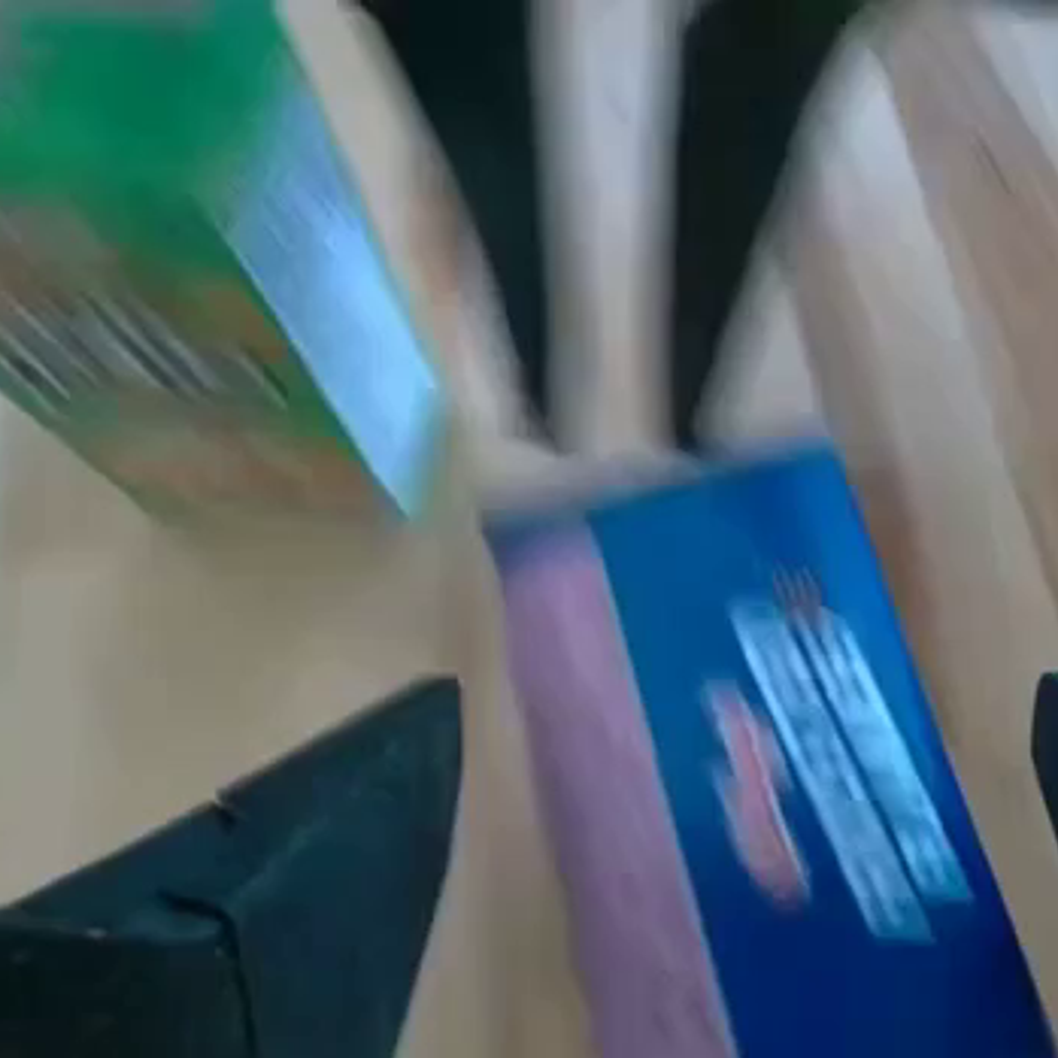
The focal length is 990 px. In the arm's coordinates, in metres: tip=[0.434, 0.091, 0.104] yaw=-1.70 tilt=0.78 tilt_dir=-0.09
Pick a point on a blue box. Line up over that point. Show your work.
Blue box: pixel (804, 756)
Where the gripper would land: (761, 714)
Gap right in the picture ≈ 0.005 m
Gap up in the picture ≈ -0.005 m
Picture right, in the arm's axes = (cos(yaw), sin(yaw)) = (cos(-1.70), sin(-1.70)) = (-0.129, -0.992)
Picture up, in the arm's axes = (-sin(yaw), cos(yaw)) = (0.992, -0.129)
Move = gap right · picture right + gap up · picture up = 0.005 · (-0.129, -0.992) + (-0.005) · (0.992, -0.129) = (-0.006, -0.004) m
Target = tip + move = (0.434, 0.091) + (-0.006, -0.004) = (0.428, 0.087) m
Distance to move = √((-0.006)² + (-0.004)²) = 0.007 m
Lined up before the move (within 0.02 m)? 0.007 < 0.02, so yes
